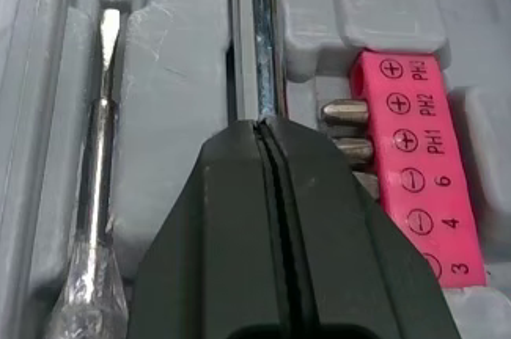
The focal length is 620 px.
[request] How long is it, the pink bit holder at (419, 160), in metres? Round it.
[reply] Estimated 0.04 metres.
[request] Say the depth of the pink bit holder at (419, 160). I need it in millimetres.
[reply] It's 106 millimetres away.
